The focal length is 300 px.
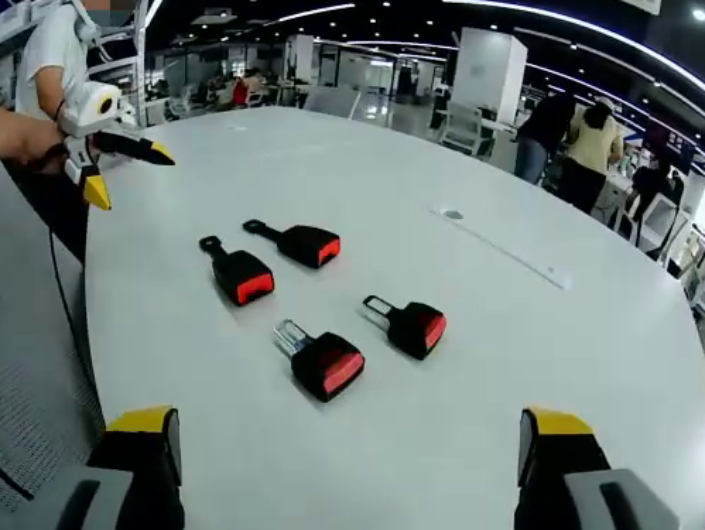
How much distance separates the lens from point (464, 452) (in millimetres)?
205

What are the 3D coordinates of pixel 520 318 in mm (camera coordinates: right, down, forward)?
(234, 70, 364)

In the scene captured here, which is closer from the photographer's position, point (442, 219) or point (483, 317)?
point (483, 317)

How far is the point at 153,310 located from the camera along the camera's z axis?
0.921 feet

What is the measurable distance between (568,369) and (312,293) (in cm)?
34.6

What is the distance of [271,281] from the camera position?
12.67 inches

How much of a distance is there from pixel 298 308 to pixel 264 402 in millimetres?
119

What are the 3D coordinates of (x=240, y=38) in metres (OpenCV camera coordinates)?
(-2.485, -5.387, 5.179)

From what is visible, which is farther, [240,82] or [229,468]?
[240,82]

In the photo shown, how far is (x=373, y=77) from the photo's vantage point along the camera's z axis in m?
6.380

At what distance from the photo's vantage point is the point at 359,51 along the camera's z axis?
19.698 feet

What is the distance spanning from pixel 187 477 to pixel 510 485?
0.263m

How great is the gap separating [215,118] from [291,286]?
1.482 metres

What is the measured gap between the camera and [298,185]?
61.1 centimetres

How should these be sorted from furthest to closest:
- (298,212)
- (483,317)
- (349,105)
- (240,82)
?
(240,82) → (349,105) → (298,212) → (483,317)

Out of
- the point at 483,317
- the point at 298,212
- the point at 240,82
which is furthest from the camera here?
the point at 240,82

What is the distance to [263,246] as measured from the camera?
412 mm

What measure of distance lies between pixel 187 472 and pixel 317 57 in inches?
310.73

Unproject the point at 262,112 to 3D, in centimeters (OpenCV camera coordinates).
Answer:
(-49.7, -87.7, 149.1)

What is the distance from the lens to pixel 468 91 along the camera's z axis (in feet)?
13.877

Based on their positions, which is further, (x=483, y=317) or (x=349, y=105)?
(x=349, y=105)

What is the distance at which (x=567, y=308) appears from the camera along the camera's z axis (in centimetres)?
40.6

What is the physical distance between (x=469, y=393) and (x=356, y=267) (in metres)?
0.215
